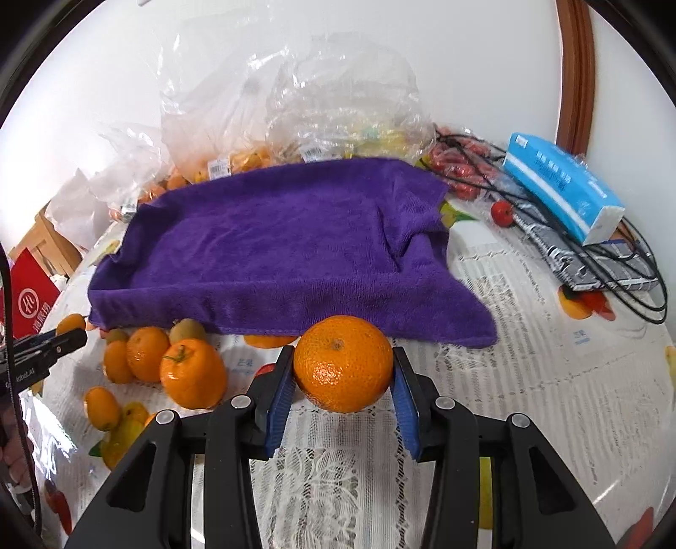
| pixel column 406, row 409 depth from viewpoint | 0.078 meters. |
| spatial distance pixel column 273, row 473 to pixel column 359, row 272 | 0.147 meters. |
| pixel column 273, row 473-pixel column 359, row 272 closer to camera | Pixel column 273, row 473. |
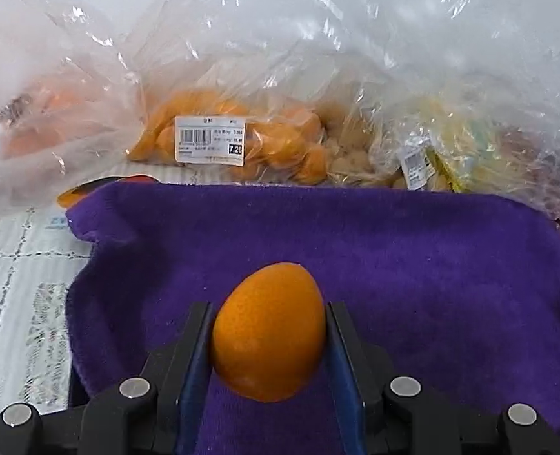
| pixel column 357, row 181 depth from viewpoint | 0.300 meters. |
| spatial distance pixel column 440, row 2 to pixel column 457, row 314 | 0.202 meters. |
| pixel column 482, row 8-pixel column 110, row 405 closer to camera | Pixel column 110, row 405. |
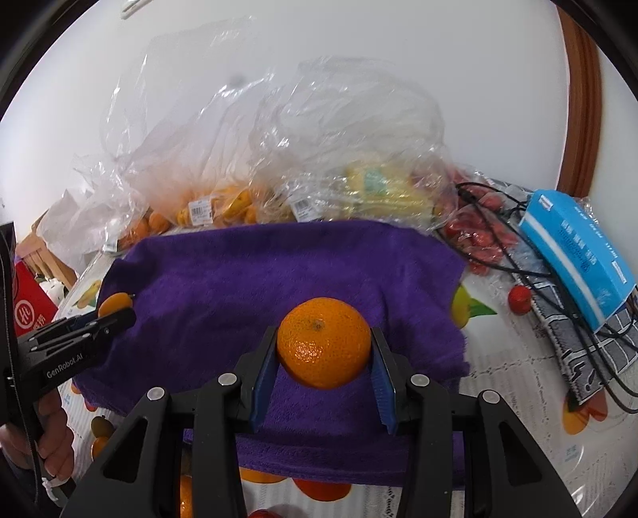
| pixel column 303, row 342 depth from viewpoint | 0.100 meters. |
| spatial distance pixel column 391, row 162 to pixel column 303, row 342 | 0.165 meters. |
| pixel column 274, row 472-pixel column 423, row 155 closer to camera | Pixel column 274, row 472. |
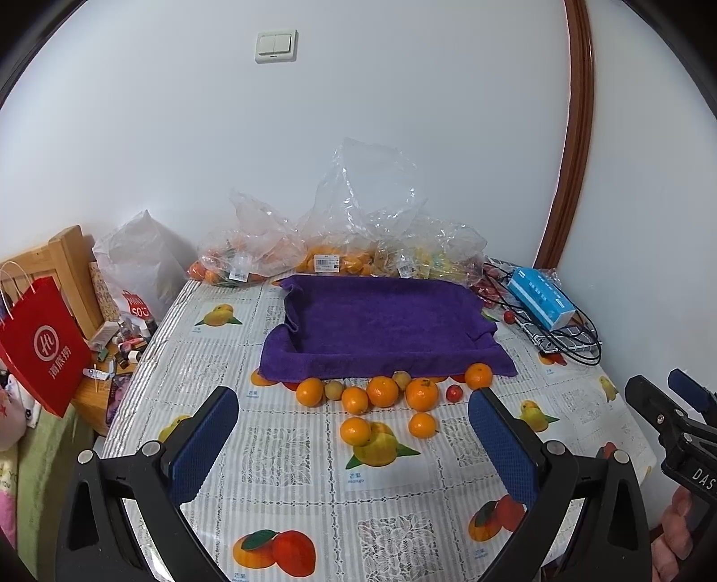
| pixel column 172, row 109 depth from viewpoint | 0.407 meters. |
| spatial distance pixel column 582, row 387 to pixel column 143, row 310 | 0.969 meters. |
| pixel column 582, row 387-pixel column 566, row 228 closer to camera | Pixel column 582, row 387. |
